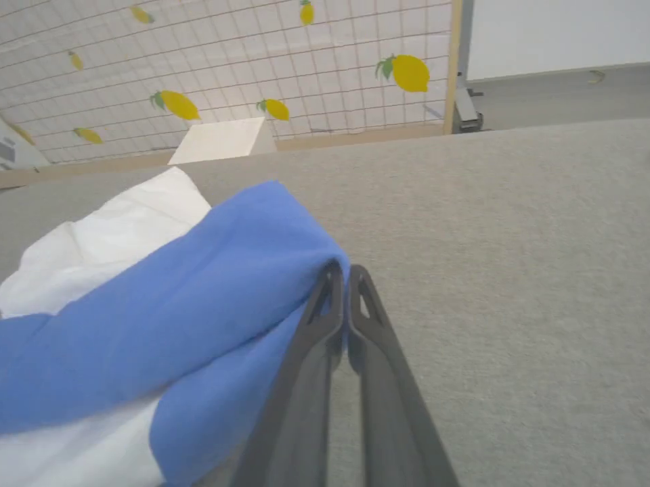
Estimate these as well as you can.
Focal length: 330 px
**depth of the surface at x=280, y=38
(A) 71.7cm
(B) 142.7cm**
A

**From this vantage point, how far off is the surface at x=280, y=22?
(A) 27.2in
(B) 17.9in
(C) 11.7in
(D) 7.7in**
A

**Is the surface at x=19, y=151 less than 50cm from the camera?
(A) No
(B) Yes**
A

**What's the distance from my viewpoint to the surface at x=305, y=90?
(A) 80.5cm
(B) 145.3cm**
A

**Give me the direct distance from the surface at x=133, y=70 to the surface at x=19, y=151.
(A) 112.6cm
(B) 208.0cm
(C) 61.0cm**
C

